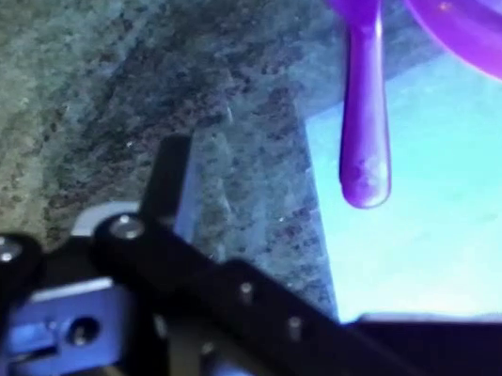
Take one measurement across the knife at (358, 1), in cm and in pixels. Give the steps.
Actual span ≈ 1.9 cm
Opposite edges: (329, 2), (380, 1)
Span in pixels = √((380 − 329)² + (2 − 1)²) = 51 px
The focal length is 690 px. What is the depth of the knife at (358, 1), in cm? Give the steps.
Distance = focal length × actual span / span in pixels = 690 × 1.9 / 51 = 25.7 cm
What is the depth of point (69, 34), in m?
0.266
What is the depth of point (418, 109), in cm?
29.1
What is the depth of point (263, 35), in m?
0.269
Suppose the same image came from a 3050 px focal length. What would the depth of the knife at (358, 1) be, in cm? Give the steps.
Distance = focal length × actual span / span in pixels = 3050 × 1.9 / 51 = 113.6 cm
